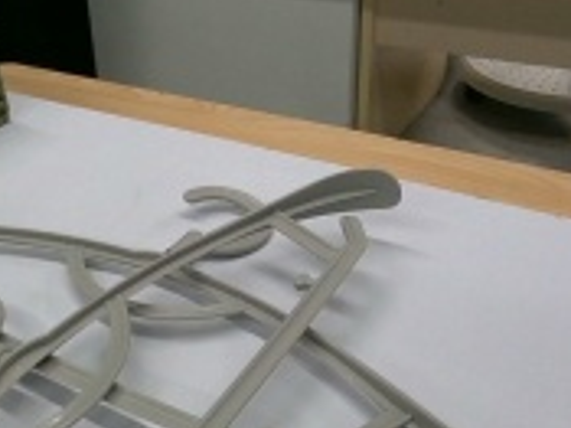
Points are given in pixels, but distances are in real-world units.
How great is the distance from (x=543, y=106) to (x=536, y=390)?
1680 mm

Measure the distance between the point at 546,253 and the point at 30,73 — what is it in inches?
20.06

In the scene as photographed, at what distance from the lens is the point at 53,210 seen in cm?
45.7

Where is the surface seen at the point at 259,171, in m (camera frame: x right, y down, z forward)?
(-0.019, -0.028, 0.496)

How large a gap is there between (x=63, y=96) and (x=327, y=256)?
0.359 meters

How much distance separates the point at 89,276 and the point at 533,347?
0.754ft

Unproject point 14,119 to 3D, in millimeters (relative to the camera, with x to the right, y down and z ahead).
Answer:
(-230, -80, 587)

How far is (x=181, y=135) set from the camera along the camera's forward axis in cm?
54.9

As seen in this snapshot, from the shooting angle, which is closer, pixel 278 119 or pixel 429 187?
pixel 429 187

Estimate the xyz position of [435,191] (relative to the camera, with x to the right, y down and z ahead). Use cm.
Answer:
(9.4, -1.3, 46.8)

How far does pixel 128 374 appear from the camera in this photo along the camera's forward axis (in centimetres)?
32.7

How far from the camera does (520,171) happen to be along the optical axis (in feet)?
1.688

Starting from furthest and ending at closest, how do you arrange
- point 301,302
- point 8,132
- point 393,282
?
point 8,132, point 393,282, point 301,302

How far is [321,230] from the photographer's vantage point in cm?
43.0

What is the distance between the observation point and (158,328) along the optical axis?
1.169 feet

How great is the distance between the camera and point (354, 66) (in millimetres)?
1601

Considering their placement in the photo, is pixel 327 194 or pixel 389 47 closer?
pixel 327 194

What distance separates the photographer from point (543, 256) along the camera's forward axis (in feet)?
1.336

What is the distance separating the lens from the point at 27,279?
39.1 centimetres

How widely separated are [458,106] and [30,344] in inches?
73.98

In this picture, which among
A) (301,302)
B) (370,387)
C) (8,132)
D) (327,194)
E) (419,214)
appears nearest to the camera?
(370,387)

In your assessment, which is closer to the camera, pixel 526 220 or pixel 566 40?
pixel 526 220

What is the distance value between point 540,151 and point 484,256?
1504mm
